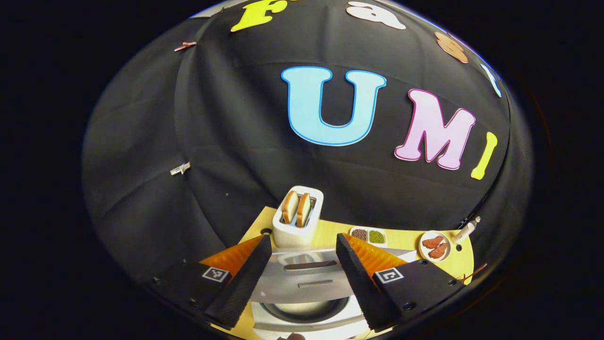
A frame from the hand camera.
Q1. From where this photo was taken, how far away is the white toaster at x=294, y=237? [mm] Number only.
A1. 399

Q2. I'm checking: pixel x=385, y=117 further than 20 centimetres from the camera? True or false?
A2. true

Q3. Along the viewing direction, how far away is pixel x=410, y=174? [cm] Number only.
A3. 48.1

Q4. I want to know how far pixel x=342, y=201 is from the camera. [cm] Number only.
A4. 61.9

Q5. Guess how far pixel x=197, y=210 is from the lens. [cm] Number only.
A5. 66.4

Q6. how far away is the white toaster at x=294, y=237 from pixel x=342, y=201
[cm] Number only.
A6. 30.1

